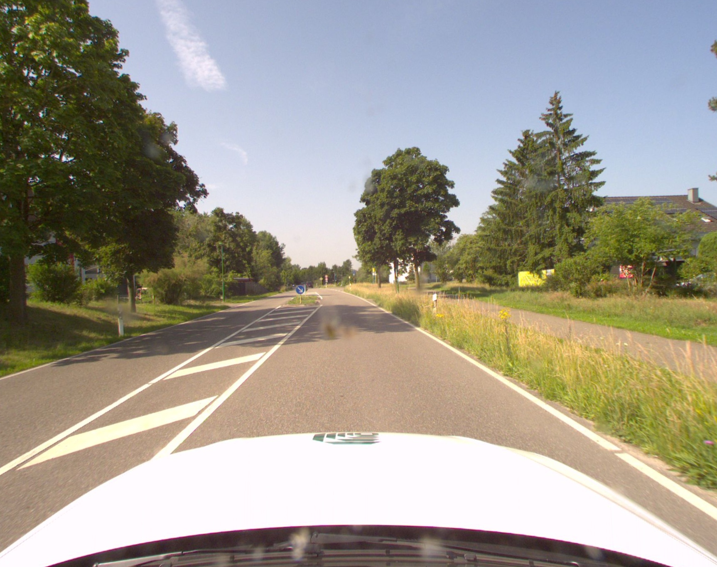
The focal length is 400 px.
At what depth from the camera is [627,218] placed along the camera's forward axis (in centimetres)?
1795

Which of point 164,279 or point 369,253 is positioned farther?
point 369,253

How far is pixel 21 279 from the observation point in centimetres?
1141

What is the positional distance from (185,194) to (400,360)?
13737mm

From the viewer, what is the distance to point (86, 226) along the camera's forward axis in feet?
37.2

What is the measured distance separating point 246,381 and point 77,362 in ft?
17.0

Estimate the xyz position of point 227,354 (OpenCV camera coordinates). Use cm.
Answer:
(-291, 155, 881)

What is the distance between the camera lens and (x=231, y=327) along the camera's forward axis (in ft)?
48.2

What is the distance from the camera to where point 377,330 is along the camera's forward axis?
1295cm

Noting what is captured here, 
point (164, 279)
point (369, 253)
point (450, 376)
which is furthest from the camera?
point (369, 253)

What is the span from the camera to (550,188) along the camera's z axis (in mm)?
36467

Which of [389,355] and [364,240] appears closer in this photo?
[389,355]

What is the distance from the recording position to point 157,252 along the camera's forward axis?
17.1 metres

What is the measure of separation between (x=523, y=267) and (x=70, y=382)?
37.3m

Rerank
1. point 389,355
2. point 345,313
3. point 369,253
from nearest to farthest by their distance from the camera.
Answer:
point 389,355
point 345,313
point 369,253

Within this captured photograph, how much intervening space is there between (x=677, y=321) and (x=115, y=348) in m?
15.2

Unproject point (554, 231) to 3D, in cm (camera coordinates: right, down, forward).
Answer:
(1696, -442, 3568)

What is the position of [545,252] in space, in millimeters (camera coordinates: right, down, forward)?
(16239, -2660, 35784)

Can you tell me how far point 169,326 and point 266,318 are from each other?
399 centimetres

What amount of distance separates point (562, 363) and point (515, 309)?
1262cm

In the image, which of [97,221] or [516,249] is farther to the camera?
[516,249]

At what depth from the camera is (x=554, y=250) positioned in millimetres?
38471

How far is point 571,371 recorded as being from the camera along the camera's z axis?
5.17m
